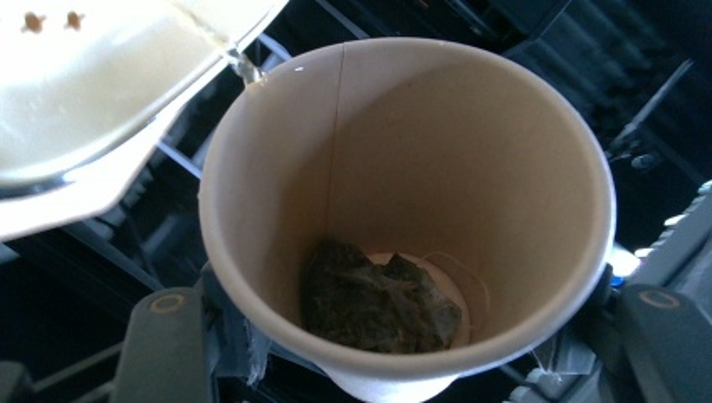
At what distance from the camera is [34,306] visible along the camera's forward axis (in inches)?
38.43

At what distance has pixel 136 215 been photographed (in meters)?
1.687

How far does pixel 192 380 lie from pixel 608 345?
0.231 feet

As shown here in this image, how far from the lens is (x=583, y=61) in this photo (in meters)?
1.605

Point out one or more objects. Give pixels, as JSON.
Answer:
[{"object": "dark wet tea bag", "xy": [376, 298]}, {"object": "cup", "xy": [402, 168]}]

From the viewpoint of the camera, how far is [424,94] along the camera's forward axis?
0.090m

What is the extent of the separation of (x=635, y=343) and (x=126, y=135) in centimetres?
13.4

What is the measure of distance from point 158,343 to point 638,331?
75mm

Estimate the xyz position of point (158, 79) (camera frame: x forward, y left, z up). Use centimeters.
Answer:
(11.9, 6.4, 4.0)

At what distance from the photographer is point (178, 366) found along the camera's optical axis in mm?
52

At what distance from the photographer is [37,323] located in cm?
95.8

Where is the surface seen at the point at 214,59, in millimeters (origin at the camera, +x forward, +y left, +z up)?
(128, 50, 50)

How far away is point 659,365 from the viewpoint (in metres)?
0.051

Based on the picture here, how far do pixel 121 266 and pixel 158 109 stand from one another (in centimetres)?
130.6

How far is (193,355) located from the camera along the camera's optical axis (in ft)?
0.177
